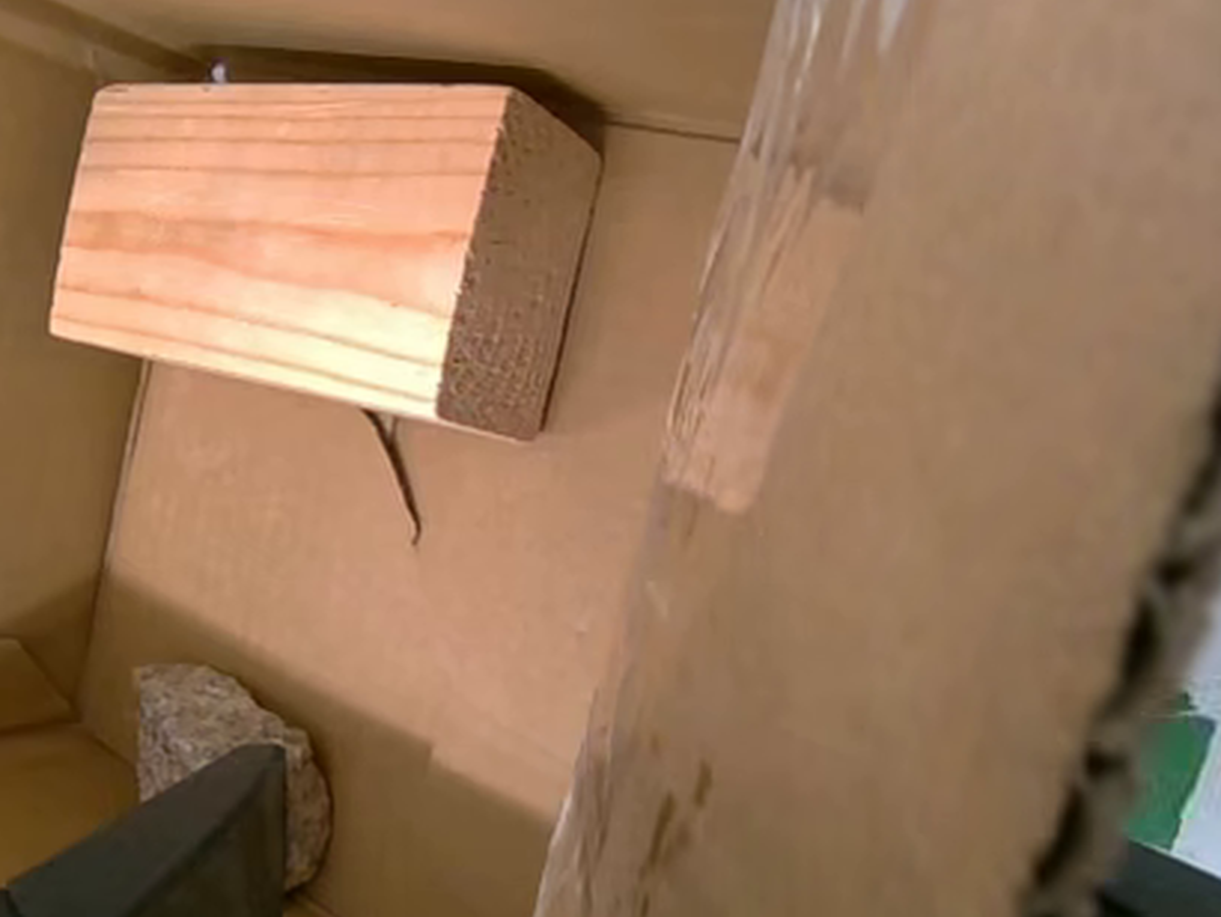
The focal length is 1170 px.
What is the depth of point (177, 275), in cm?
24.9
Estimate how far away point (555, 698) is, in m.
0.243
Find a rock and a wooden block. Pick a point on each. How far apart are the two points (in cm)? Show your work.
Rock: pixel (198, 713), depth ~ 28.4 cm
Wooden block: pixel (364, 245), depth ~ 21.8 cm
Gap in the image plane ~ 10.5 cm
Depth gap = 28.4 - 21.8 = 6.6 cm
Straight-line distance = sqrt(gap in the image plane**2 + depth gap**2) = sqrt(10.5**2 + 6.6**2) = 12.4 cm
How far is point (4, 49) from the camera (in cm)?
26.4
